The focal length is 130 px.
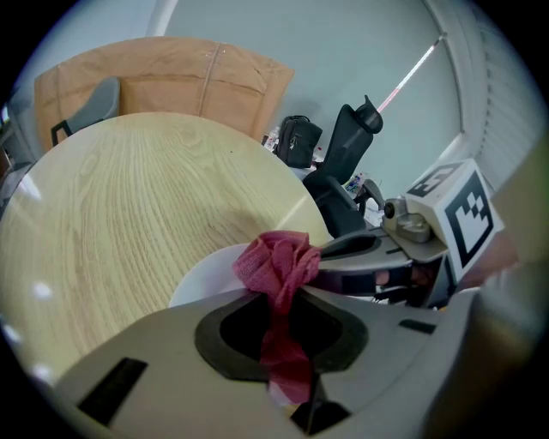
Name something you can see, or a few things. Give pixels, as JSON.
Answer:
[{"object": "bunched red cloth", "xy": [278, 261]}, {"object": "white plate", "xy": [198, 276]}]

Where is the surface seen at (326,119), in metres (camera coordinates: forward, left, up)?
(0.895, -0.444, 0.856)

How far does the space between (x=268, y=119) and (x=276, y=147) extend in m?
0.341

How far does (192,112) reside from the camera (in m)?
0.533

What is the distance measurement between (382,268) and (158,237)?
0.204 metres

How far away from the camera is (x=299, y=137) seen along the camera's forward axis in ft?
2.954

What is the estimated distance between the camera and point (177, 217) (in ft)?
0.409

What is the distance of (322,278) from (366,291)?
0.041 metres

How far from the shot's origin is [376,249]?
10.0 centimetres

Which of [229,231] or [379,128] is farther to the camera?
[379,128]

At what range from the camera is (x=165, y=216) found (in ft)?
0.386

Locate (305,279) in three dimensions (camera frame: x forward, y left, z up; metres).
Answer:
(0.092, -0.024, -0.045)

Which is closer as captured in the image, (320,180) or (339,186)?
(339,186)

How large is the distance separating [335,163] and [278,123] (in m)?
0.537

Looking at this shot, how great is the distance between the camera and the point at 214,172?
19.1 cm

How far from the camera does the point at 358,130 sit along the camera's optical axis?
704mm

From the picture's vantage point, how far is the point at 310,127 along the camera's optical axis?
0.879m

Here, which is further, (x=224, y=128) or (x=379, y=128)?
(x=379, y=128)
